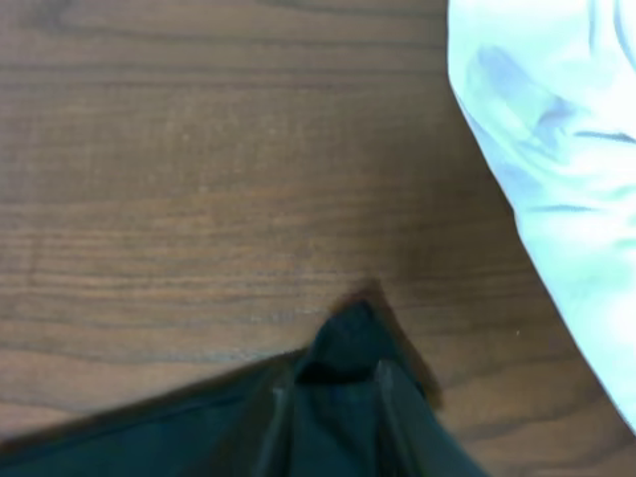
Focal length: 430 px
**Question:** Approach-axis distance from fingertips to the white cloth at column 606, row 86, please. No need to be exact.
**Answer:** 130 mm from the fingertips.

**Question:** lateral offset of the garment at column 323, row 415 from the gripper fingers? No need to be exact.
**Answer:** My estimate is 4 mm to the left.

**Question:** what's the in-plane offset to the white cloth at column 606, row 86 from the tool tip's line
No need to be exact.
**Answer:** 122 mm to the right and 53 mm up, then it's aligned.

**Question:** Would a 56 mm advance of the TCP along its approach vector fall short of the garment at column 323, row 415? Return a boolean.
**Answer:** true

**Question:** Up or down, and how much, to bring the fingers in line with the garment at column 323, row 415 in the wrist camera picture? No need to be exact.
**Answer:** You need 84 mm down.

